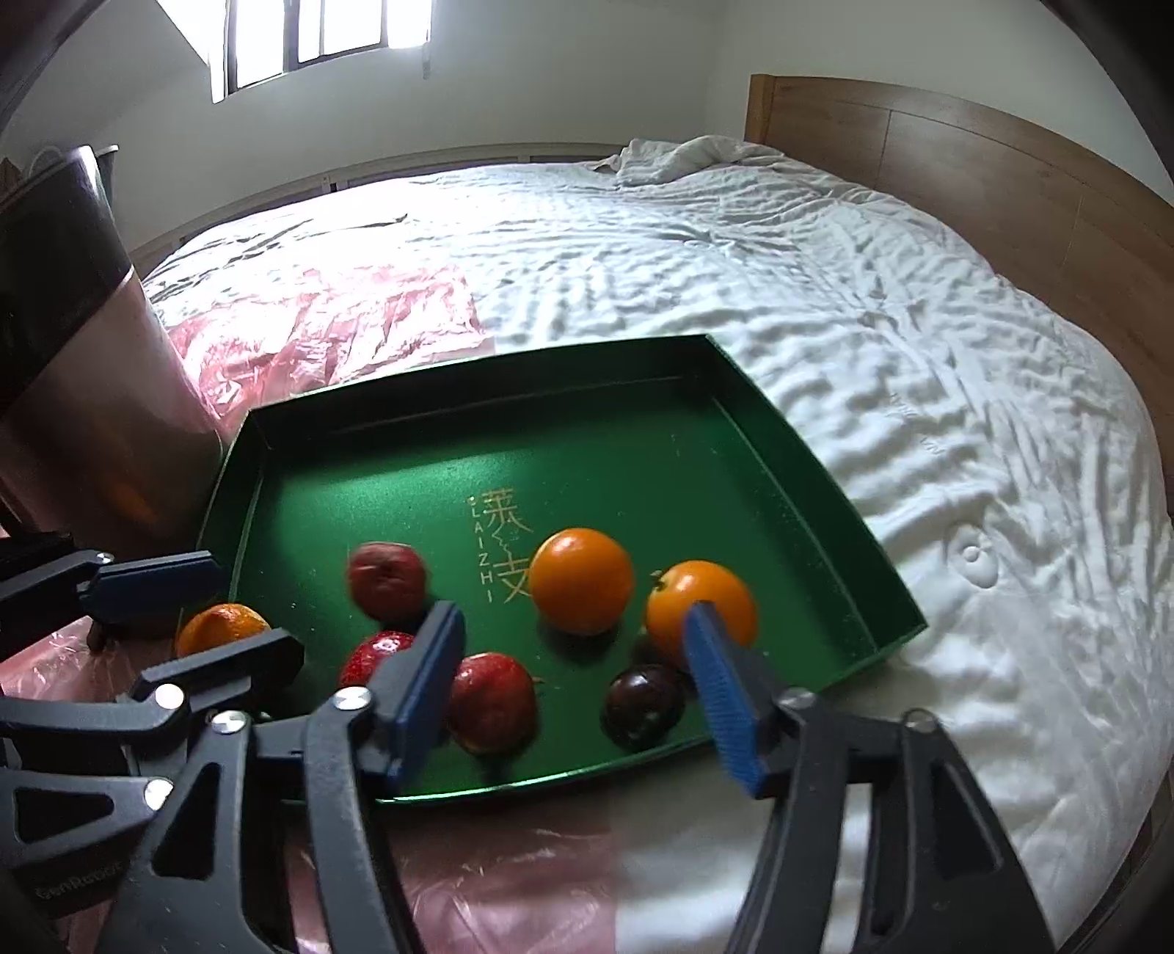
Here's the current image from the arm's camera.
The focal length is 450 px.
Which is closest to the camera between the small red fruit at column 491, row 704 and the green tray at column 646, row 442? the small red fruit
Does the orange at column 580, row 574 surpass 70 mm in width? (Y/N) N
